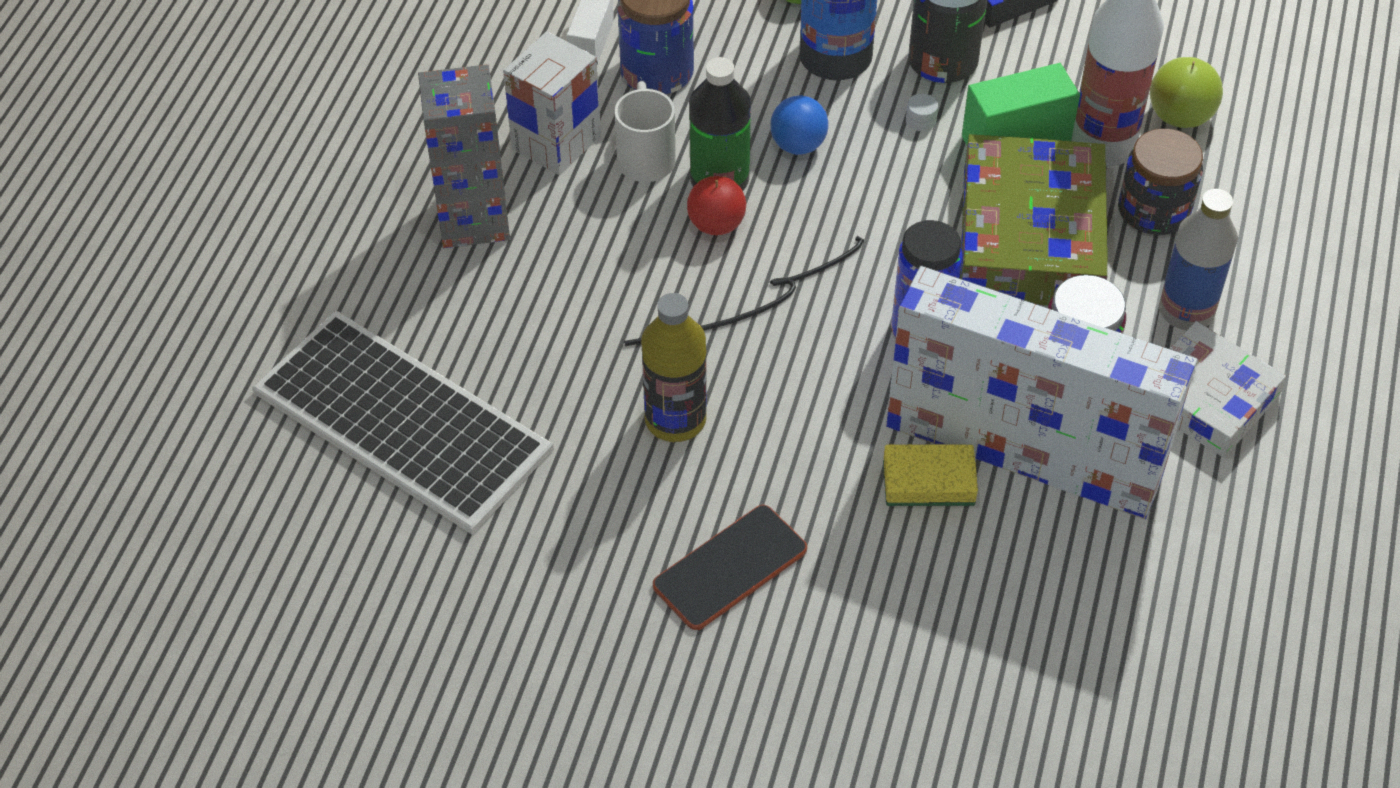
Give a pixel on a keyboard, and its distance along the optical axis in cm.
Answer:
(404, 421), 218.4 cm

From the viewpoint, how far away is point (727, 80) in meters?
2.267

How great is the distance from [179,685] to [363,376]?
0.386 metres

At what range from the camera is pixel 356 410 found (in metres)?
2.189

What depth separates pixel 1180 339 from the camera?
2.216m

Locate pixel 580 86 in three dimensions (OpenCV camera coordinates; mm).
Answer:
(-133, -342, 2349)

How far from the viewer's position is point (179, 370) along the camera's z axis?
2.243 m

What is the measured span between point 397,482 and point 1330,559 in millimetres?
937

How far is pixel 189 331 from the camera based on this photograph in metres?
2.275

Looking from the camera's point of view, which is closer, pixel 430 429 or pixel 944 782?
pixel 944 782

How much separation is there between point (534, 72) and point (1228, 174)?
796 millimetres

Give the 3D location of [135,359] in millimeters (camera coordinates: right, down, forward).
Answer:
(-603, -37, 2253)

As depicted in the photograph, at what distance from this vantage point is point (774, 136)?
240.1 cm

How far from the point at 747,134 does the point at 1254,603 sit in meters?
0.743

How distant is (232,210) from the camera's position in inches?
93.72

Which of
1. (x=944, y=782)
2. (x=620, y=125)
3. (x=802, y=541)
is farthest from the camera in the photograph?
(x=620, y=125)

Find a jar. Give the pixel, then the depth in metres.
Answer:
[1161, 181], 2.281 metres

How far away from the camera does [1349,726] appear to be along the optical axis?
1981mm

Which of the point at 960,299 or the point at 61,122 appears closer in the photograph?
the point at 960,299
